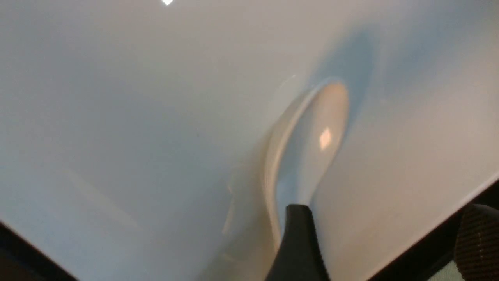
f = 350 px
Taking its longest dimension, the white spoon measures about 7 centimetres.
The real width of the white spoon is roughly 3 centimetres.
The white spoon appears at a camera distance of 16 centimetres.
